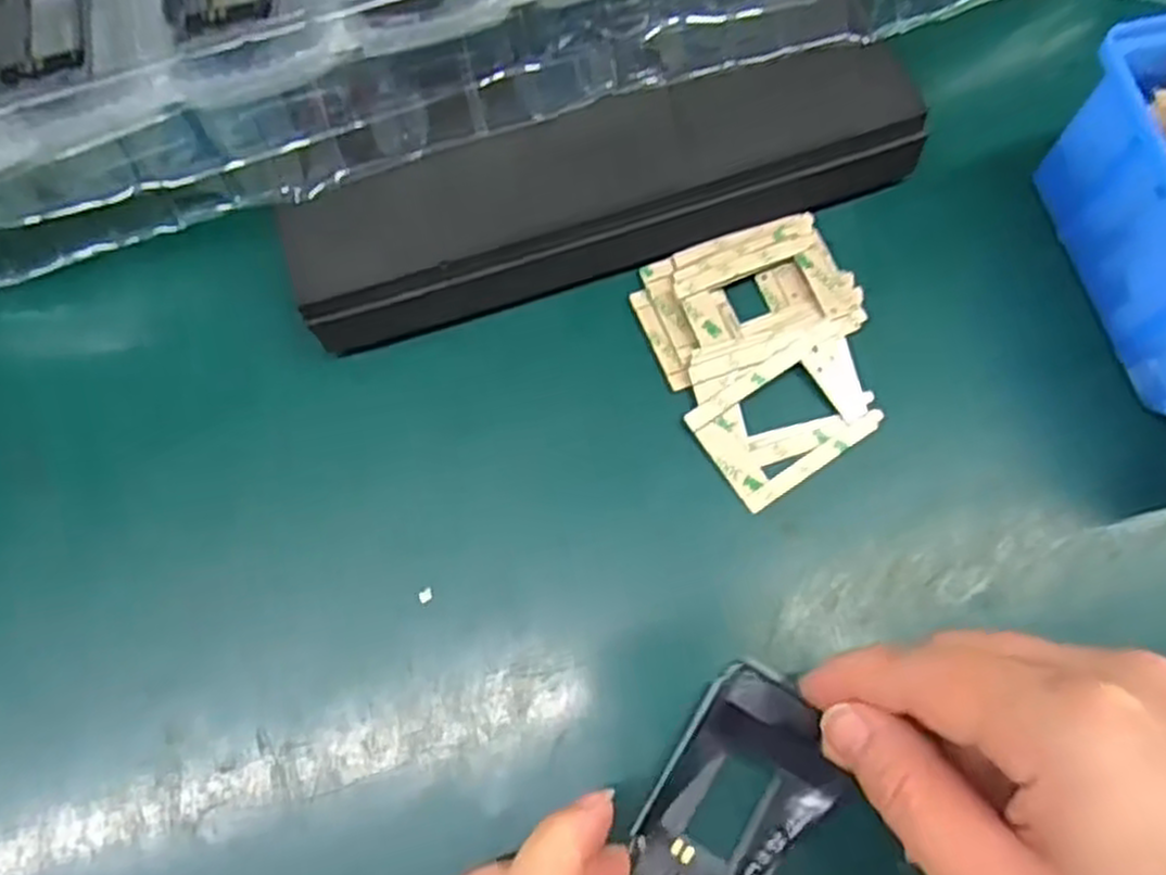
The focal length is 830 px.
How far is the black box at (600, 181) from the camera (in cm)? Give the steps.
Edges: (294, 287), (922, 94)
Actual span: about 22.8 cm
Span in pixels = sqrt((922 - 294)^2 + (287 - 94)^2) = 657 px
Distance from the camera = focal length * actual span / span in pixels = 830 * 22.8 / 657 = 28.8 cm
